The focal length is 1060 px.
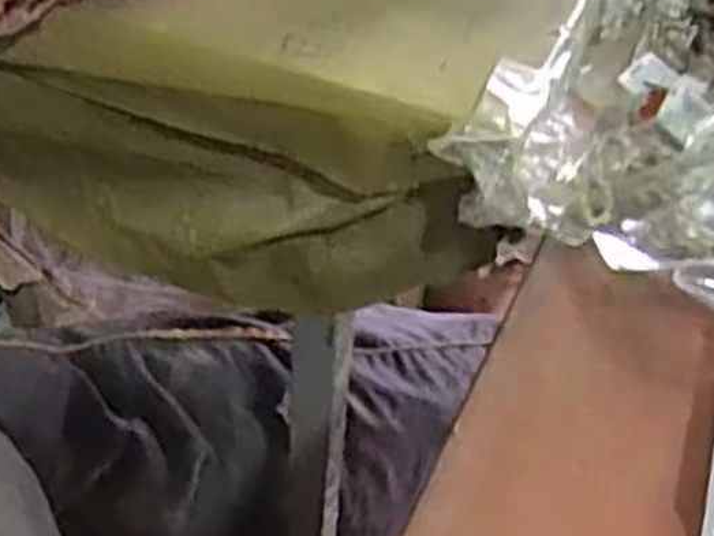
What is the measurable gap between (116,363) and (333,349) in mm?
255

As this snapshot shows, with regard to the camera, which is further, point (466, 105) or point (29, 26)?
point (29, 26)

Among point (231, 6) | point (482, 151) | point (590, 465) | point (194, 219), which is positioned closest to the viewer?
point (590, 465)

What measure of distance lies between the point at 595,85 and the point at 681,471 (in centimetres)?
21.7

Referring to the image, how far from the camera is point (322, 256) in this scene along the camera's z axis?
0.56 metres

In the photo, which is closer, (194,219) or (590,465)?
(590,465)

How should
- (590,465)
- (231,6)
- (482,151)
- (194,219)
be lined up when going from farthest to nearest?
(194,219) → (231,6) → (482,151) → (590,465)

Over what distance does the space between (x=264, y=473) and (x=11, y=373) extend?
22.1 centimetres

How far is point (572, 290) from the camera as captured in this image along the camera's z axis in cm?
45.4

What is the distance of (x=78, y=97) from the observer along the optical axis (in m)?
0.55

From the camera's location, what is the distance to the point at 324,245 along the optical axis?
21.99 inches

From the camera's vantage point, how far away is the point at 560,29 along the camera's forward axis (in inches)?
20.15

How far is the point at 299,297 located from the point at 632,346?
21.4cm

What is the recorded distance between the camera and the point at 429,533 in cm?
36.8

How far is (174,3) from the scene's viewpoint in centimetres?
51.4

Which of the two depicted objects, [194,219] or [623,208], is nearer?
[623,208]

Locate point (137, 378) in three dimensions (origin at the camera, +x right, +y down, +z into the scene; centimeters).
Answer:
(-17.3, 8.6, 82.0)

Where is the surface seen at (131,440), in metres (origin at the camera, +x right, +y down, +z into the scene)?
(-0.177, 0.136, 0.819)

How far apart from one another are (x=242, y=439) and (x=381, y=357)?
144mm

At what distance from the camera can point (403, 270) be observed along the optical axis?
572 millimetres

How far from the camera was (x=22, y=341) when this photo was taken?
2.647ft

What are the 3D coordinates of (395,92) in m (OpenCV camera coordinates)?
(0.015, -0.075, 0.471)

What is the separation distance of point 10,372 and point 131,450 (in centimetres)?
11.4
